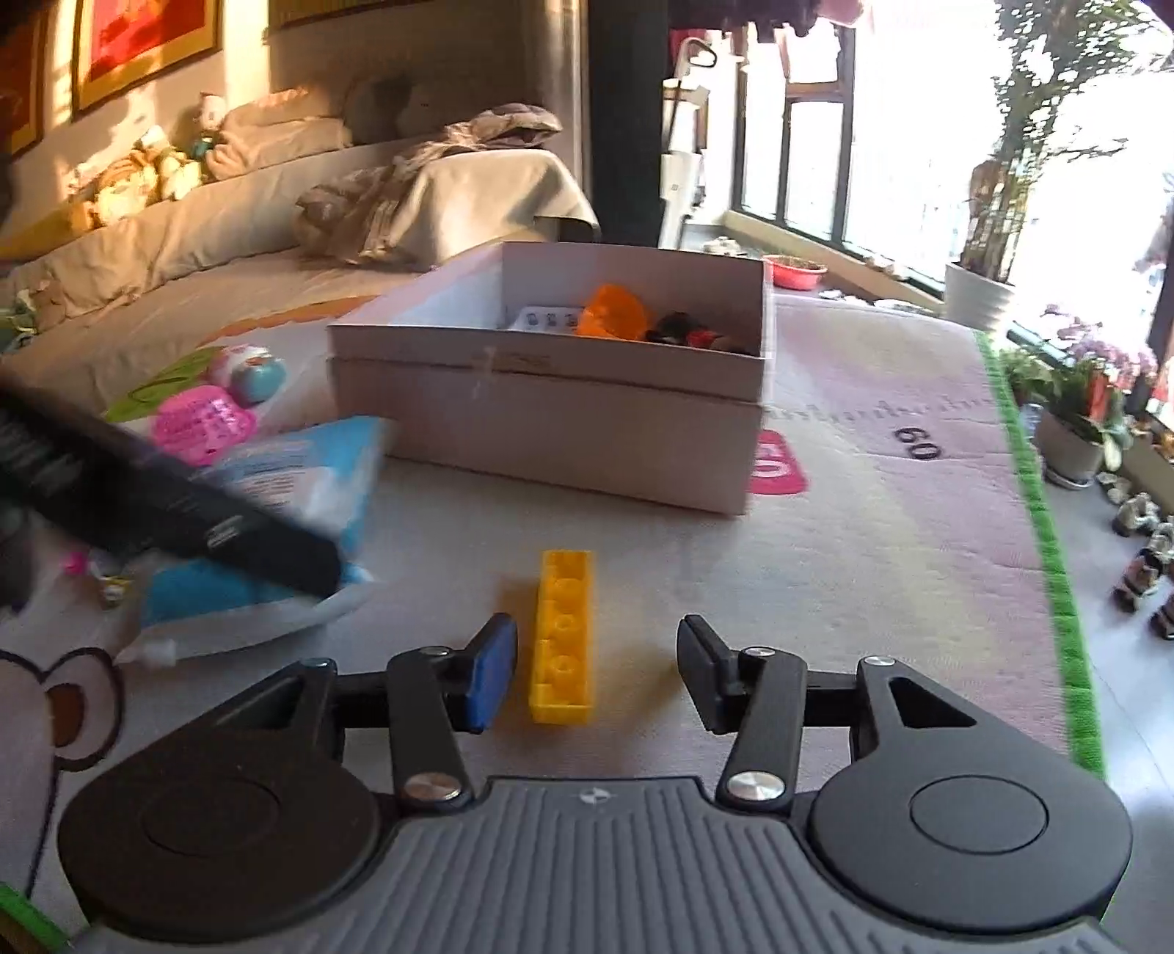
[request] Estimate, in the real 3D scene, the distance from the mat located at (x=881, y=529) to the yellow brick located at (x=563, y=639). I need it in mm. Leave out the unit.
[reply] 146
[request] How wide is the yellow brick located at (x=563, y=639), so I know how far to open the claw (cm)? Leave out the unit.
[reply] 1.6
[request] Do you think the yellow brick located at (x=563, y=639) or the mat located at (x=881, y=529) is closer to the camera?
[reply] yellow brick
